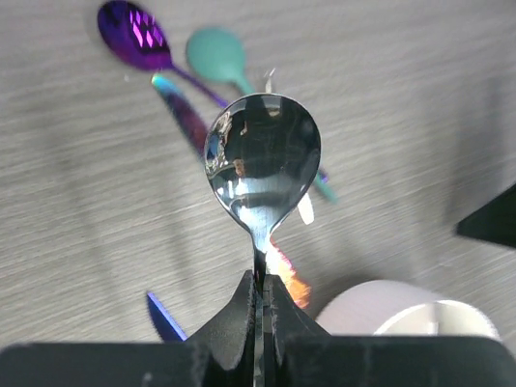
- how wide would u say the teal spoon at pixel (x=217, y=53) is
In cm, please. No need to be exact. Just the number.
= 5
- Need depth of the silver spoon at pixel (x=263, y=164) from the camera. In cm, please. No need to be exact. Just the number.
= 13
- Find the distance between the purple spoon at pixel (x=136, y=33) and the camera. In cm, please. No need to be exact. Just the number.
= 26
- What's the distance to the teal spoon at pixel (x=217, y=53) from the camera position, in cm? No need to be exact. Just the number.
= 29
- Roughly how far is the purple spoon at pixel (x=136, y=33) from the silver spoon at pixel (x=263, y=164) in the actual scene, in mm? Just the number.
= 194
